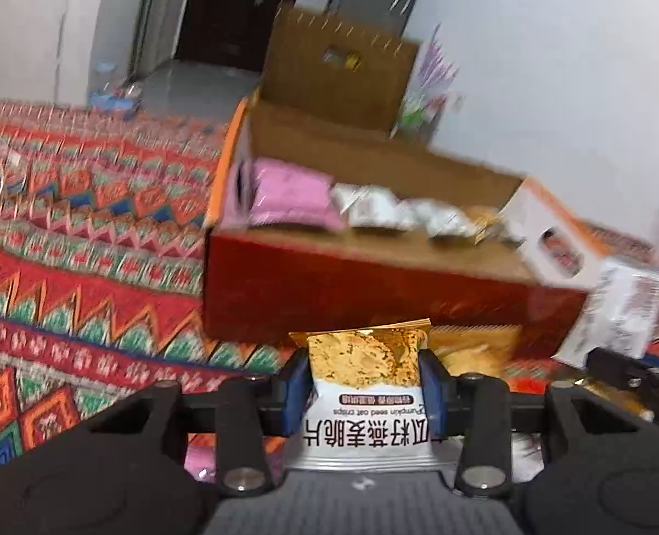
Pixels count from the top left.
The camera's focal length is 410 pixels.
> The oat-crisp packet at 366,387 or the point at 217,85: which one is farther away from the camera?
the point at 217,85
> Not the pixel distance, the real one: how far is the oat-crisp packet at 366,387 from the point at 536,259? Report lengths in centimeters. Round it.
34 cm
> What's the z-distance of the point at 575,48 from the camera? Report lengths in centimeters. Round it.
98 cm
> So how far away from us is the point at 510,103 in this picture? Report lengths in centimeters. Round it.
132 cm
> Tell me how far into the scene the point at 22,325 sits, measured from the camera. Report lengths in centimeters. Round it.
18 cm
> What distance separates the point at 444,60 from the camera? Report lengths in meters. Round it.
1.89 m
